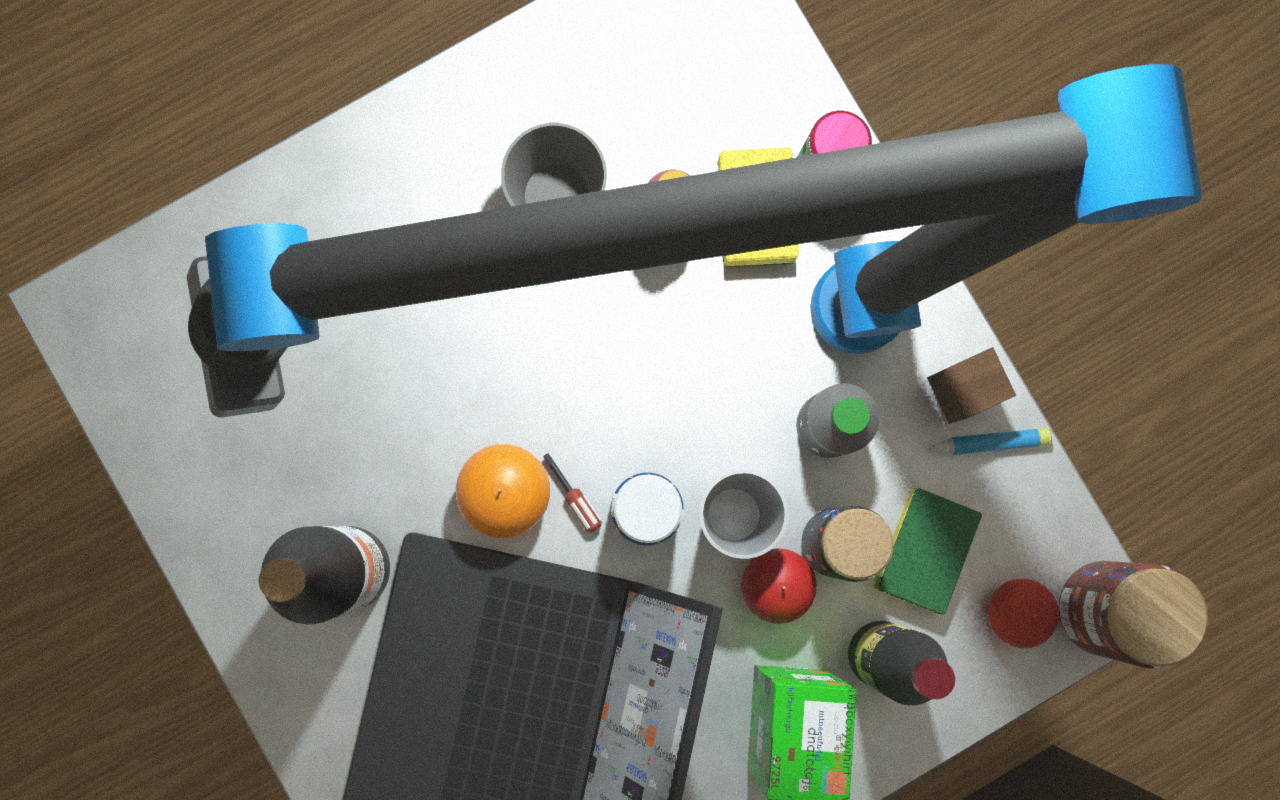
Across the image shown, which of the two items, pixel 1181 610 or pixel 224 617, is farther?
pixel 224 617

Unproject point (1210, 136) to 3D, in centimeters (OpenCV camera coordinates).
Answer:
(85.8, -39.6, 238.2)

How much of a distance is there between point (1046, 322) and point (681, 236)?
155.3 centimetres

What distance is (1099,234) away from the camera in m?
2.366

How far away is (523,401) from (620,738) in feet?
1.024

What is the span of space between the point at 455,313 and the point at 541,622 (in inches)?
11.37

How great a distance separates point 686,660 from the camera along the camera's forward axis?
125.6 centimetres

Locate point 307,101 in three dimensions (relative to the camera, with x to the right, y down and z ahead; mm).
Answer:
(-494, -443, 2351)

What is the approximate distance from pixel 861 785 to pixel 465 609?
1.267ft

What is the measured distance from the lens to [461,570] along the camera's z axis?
4.611 ft

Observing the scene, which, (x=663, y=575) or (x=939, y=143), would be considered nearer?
(x=939, y=143)

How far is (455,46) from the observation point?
4.773 ft

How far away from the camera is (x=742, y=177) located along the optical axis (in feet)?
2.963

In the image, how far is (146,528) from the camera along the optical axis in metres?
1.413

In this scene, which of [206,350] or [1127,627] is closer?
[206,350]

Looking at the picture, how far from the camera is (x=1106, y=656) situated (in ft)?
4.450

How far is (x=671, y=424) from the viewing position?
1.433 m

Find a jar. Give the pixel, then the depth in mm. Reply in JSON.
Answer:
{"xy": [847, 543], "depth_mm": 1299}
